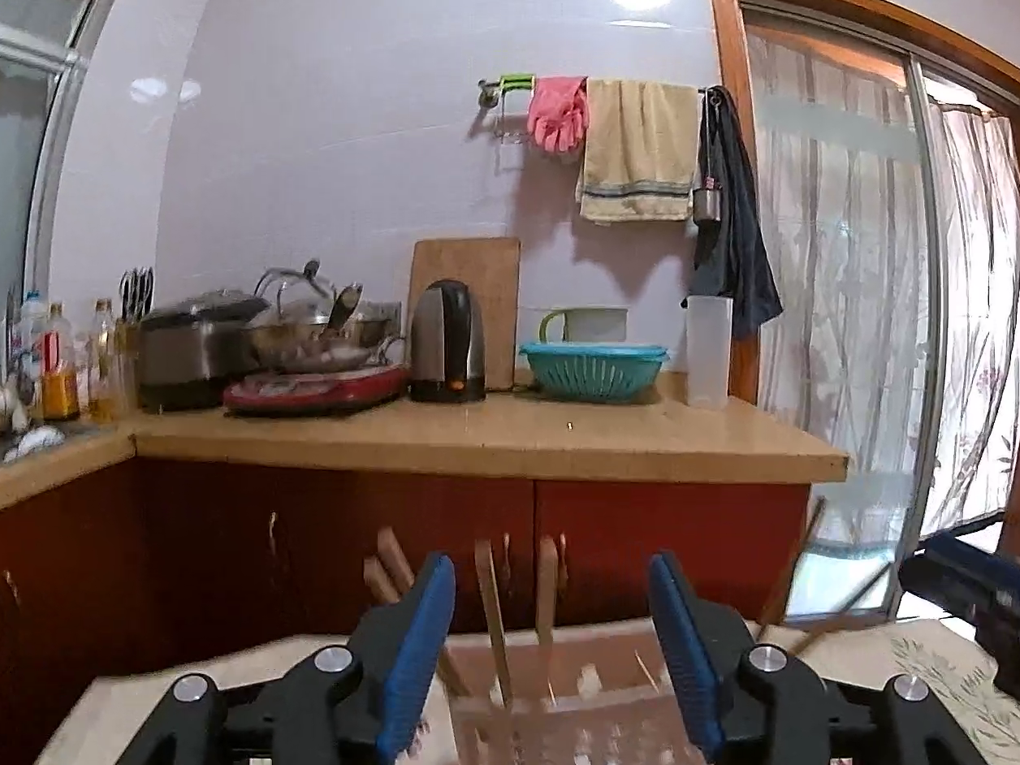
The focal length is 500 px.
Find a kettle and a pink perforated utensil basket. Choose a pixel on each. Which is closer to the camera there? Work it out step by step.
Kettle: at (447, 339), depth ≈ 87.0 cm
Pink perforated utensil basket: at (577, 756), depth ≈ 24.9 cm
Compare the depths: 24.9 < 87.0
Answer: pink perforated utensil basket
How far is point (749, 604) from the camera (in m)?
0.654
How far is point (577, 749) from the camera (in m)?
0.247
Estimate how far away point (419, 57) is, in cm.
99.6
